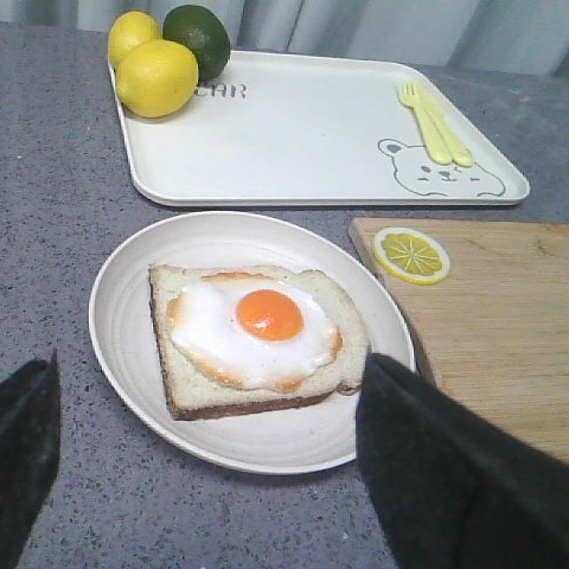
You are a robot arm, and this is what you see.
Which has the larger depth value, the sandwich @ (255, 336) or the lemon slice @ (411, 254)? the lemon slice
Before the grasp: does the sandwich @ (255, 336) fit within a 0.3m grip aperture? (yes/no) yes
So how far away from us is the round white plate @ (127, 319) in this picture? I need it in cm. approx. 35.6cm
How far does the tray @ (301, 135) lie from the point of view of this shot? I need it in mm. approx. 570mm
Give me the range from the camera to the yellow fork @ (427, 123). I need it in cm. approx. 61.9cm
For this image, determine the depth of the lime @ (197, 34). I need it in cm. approx. 56.8cm
